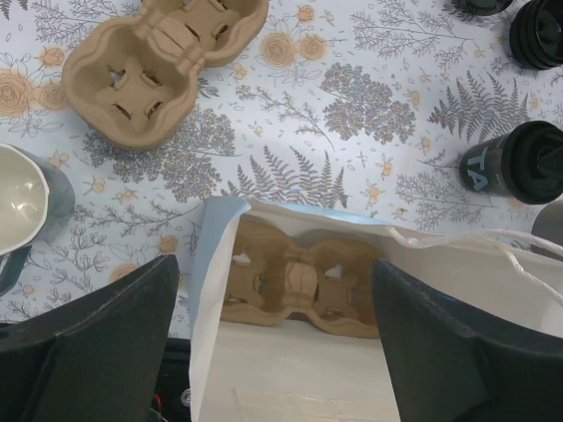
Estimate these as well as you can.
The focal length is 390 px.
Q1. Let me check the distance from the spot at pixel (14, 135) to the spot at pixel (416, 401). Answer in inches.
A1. 16.9

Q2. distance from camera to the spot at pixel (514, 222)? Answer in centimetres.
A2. 52.8

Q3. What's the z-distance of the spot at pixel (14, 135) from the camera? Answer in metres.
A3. 0.381

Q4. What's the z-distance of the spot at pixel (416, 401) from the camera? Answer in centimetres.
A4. 10.0

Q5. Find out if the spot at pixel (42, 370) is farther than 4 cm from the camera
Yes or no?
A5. yes

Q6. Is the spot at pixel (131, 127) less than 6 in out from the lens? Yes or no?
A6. no

